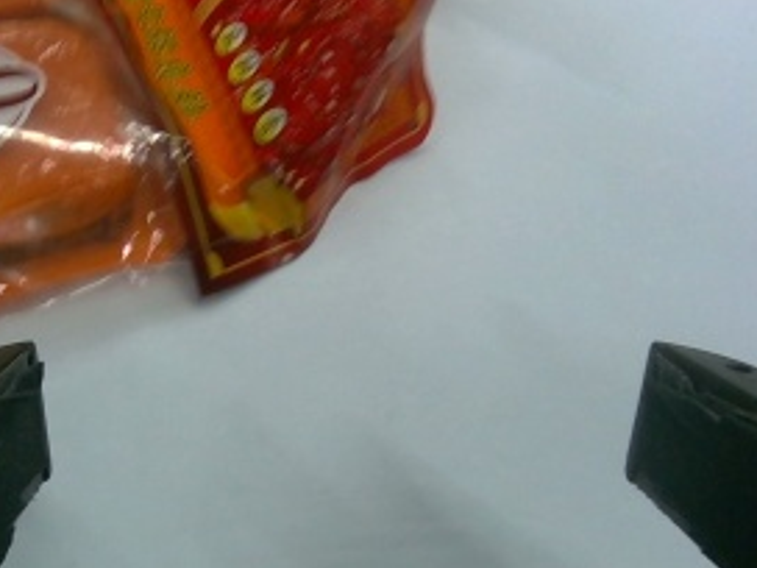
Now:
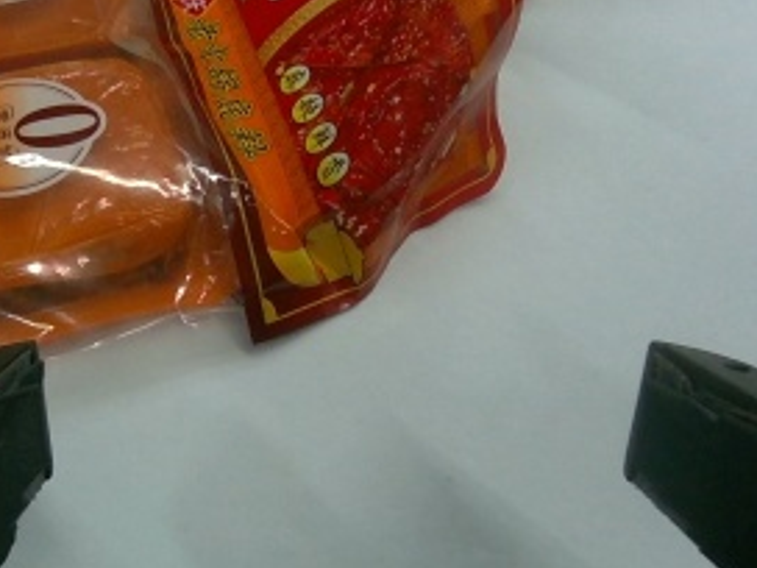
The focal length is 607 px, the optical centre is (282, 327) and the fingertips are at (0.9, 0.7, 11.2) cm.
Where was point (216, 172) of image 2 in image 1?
[158, 131]
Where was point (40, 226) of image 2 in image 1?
out of view
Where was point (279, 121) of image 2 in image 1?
[218, 79]
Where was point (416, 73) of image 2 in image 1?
[345, 30]
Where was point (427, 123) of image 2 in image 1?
[357, 79]
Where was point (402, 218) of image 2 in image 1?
[339, 172]
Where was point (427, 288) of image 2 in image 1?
[366, 237]
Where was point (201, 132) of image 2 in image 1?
[142, 92]
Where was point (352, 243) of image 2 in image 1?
[291, 197]
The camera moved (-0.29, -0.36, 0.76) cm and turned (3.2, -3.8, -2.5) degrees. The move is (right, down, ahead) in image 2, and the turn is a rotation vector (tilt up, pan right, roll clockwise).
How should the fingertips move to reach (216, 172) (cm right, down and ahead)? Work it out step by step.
Match in image 1: (158, 131)
Lens distortion: small
With the camera's turn undone = (158, 131) rotated by (-3.2, 3.8, 2.5) degrees = (209, 165)
Shift in x = 209 − 216 = -7 px, too small to triangulate
Estimated depth ≈ 14.3 cm
Right of the camera = (x − centre x) × depth ÷ focal length = (216 − 282) × 14.3 ÷ 607 = -1.6 cm
Down from the camera = (y − centre y) × depth ÷ focal length = (172 − 327) × 14.3 ÷ 607 = -3.7 cm
From the fingertips = (right, down, depth) − fingertips = (-1.6, -3.7, 14.3) − (0.9, 0.7, 11.2) = (-2.5, -4.4, 3.1) cm
Between the fingers? no
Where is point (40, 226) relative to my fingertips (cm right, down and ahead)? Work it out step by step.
Match in image 1: out of view, so can't triangulate
Estimated depth ≈ 13.0 cm
Right of the camera = (x − centre x) × depth ÷ focal length = (40 − 282) × 13.0 ÷ 607 = -5.2 cm
Down from the camera = (y − centre y) × depth ÷ focal length = (226 − 327) × 13.0 ÷ 607 = -2.2 cm
From the fingertips = (right, down, depth) − fingertips = (-5.2, -2.2, 13.0) − (0.9, 0.7, 11.2) = (-6.1, -2.9, 1.8) cm
Between the fingers? no
